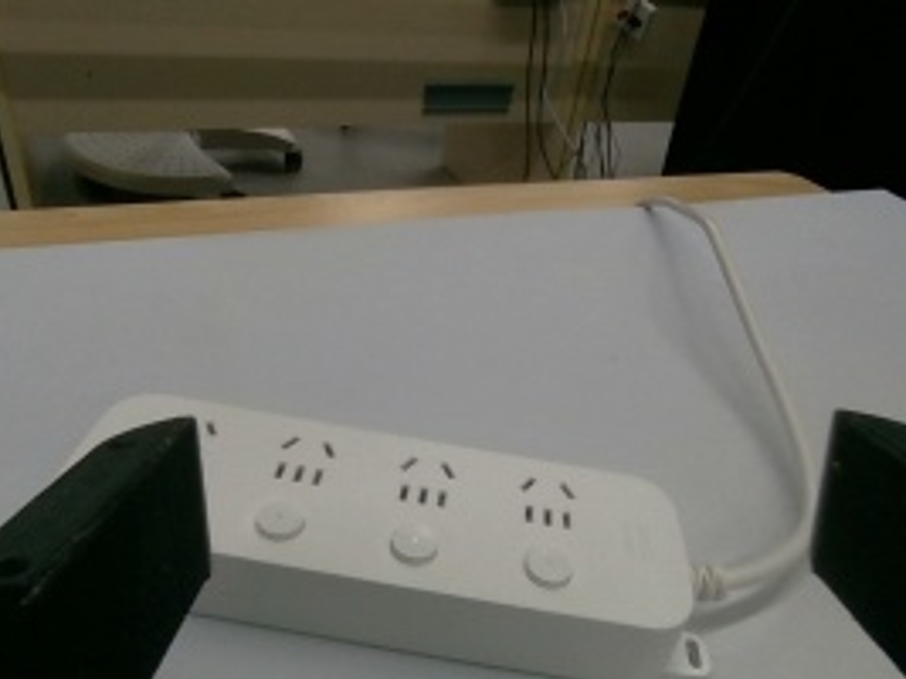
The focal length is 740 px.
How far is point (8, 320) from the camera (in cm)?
34.6
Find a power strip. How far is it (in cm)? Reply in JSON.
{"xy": [408, 544], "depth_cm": 22.5}
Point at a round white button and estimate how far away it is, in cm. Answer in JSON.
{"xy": [548, 565], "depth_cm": 22.5}
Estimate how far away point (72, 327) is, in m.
0.35
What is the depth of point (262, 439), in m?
0.26
